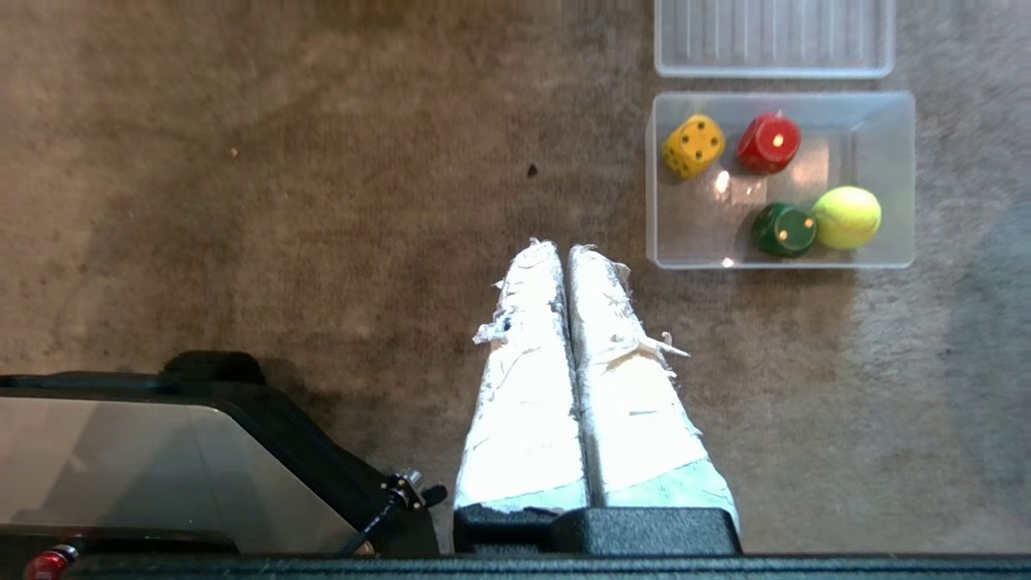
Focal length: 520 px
breadth of the red die seen at <768, 146> - 5.6 cm
the yellow die seen at <696, 143> distance from viewpoint - 55.1 cm
